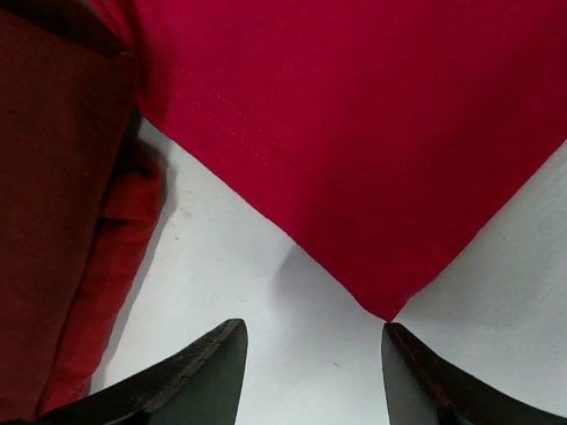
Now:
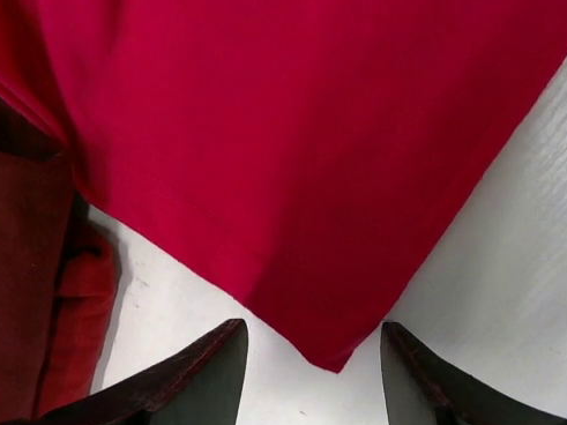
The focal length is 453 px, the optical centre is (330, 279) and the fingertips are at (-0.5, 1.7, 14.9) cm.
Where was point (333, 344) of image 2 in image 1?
[387, 290]
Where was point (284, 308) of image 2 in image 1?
[338, 250]
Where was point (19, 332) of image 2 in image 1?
[61, 245]
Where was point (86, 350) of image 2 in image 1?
[119, 279]
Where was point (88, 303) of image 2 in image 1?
[129, 228]
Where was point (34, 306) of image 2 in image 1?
[79, 220]
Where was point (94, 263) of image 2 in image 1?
[141, 185]
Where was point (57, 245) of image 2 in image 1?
[110, 157]
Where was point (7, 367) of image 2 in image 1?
[44, 283]
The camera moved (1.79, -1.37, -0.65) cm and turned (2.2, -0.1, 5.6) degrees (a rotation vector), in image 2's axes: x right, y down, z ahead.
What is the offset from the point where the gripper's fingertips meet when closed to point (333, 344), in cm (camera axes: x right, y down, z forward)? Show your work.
Match in image 1: (387, 290)
Lens distortion: small
Corrected for the turn = (387, 290) rotated by (-2.2, 0.1, -5.6) degrees = (390, 302)
Disparity in x = 390 - 333 = 57 px
Pixels from centre = 390 - 330 = 60 px
Depth = (focal length · move right - pixels from centre · move ahead) / disparity = (453 · 1.79 - 60 · (-0.65)) / 57 = (810.87 - (-39)) / 57 = 849.87 / 57 = 14.9 cm
Right of the camera = (x - centre x) · depth / focal length = (333 - 330) · 14.9 / 453 = 0.1 cm
Down from the camera = (y - centre y) · depth / focal length = (344 - 279) · 14.9 / 453 = 2.1 cm
From the fingertips = (right, down, depth) - fingertips = (0.1, 2.1, 14.9) - (-0.5, 1.7, 14.9) = (0.6, 0.4, 0.0) cm
Would the fingertips close on that exact spot? yes
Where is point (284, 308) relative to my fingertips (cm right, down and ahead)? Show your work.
Match in image 1: (338, 250)
Lens distortion: small
Corrected for the turn = (338, 250) rotated by (-2.2, 0.1, -5.6) degrees = (337, 267)
Disparity in x = 337 - 284 = 53 px
Pixels from centre = 337 - 330 = 7 px
Depth = (focal length · move right - pixels from centre · move ahead) / disparity = (453 · 1.79 - 7 · (-0.65)) / 53 = (810.87 - (-4.55)) / 53 = 815.42 / 53 = 15.4 cm
Right of the camera = (x - centre x) · depth / focal length = (284 - 330) · 15.4 / 453 = -1.6 cm
Down from the camera = (y - centre y) · depth / focal length = (308 - 279) · 15.4 / 453 = 1.0 cm
From the fingertips = (right, down, depth) - fingertips = (-1.6, 1.0, 15.4) - (-0.5, 1.7, 14.9) = (-1.1, -0.7, 0.5) cm
Would the fingertips close on that exact spot? maybe
